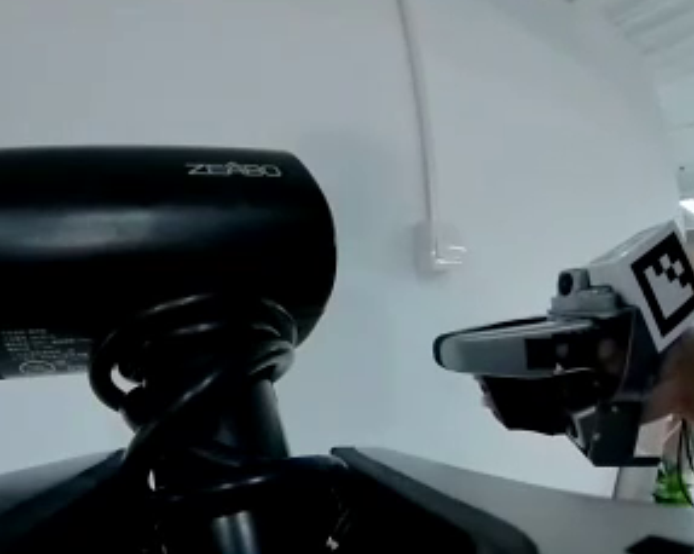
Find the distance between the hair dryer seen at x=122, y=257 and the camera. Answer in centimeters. 8.6
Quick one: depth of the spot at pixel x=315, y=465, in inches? 3.8
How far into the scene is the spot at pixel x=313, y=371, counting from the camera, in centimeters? 54.3
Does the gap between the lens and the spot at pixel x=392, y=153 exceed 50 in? no
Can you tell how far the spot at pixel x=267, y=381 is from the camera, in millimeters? 103
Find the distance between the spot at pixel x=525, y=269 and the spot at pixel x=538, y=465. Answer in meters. 0.467
